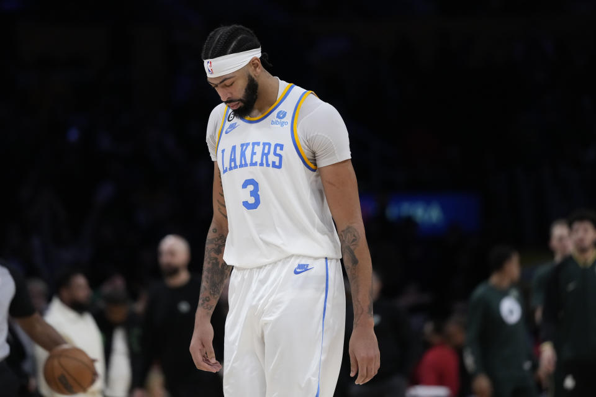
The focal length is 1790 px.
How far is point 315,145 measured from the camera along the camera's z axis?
6816 millimetres

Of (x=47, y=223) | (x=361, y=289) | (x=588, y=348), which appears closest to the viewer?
(x=361, y=289)

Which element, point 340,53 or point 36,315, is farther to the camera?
point 340,53

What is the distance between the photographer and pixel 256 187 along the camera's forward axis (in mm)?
6926

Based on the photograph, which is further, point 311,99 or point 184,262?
point 184,262

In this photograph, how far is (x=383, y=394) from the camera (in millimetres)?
17812

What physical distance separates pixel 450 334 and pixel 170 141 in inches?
402

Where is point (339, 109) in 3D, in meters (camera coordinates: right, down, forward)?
(0.77, -1.65, 33.16)

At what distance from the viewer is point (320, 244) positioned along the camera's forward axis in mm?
6875

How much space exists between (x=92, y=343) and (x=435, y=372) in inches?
246

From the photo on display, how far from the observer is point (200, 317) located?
24.3ft

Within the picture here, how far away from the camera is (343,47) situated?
1438 inches

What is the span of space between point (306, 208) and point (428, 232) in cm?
2357

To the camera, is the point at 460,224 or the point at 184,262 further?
the point at 460,224

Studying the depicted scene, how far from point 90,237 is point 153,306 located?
1056 centimetres

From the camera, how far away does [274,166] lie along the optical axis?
6840 millimetres

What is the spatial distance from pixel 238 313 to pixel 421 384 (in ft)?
46.1

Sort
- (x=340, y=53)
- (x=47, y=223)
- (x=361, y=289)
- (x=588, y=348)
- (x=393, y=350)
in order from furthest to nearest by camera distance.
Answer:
(x=340, y=53) > (x=47, y=223) > (x=393, y=350) > (x=588, y=348) > (x=361, y=289)

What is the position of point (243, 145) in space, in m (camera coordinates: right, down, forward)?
(-0.21, -0.21, 7.02)

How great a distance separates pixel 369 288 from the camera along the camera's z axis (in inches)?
266

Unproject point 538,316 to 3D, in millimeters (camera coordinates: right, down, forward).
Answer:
(2274, 1112, 16875)

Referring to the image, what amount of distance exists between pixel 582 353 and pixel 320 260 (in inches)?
335

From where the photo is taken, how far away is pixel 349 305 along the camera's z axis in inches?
723
